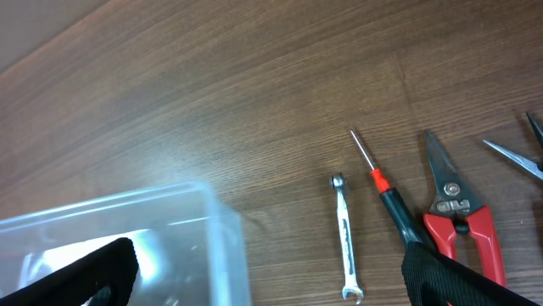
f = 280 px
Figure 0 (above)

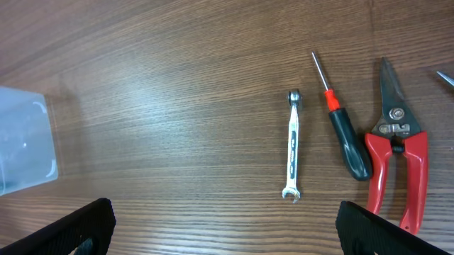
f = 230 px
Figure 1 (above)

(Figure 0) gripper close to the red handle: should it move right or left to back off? left
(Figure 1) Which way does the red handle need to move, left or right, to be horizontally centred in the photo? left
